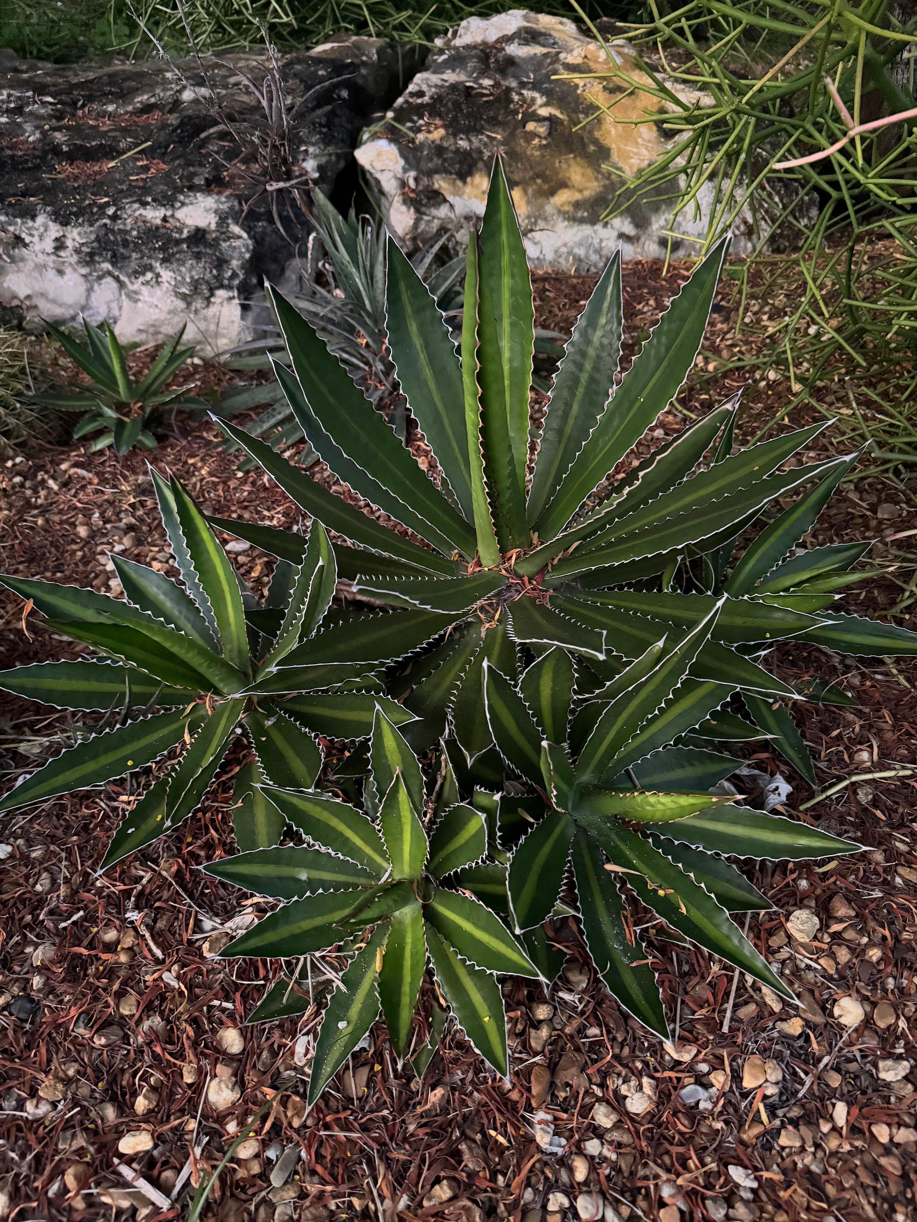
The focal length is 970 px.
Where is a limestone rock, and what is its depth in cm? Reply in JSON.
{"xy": [532, 145], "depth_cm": 178.7}
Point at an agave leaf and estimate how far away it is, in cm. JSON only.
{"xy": [504, 360], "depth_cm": 98.5}
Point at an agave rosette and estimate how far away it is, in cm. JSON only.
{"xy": [631, 818], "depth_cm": 88.0}
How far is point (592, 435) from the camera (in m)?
1.03
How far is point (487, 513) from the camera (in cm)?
99.0
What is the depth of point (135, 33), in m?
2.53
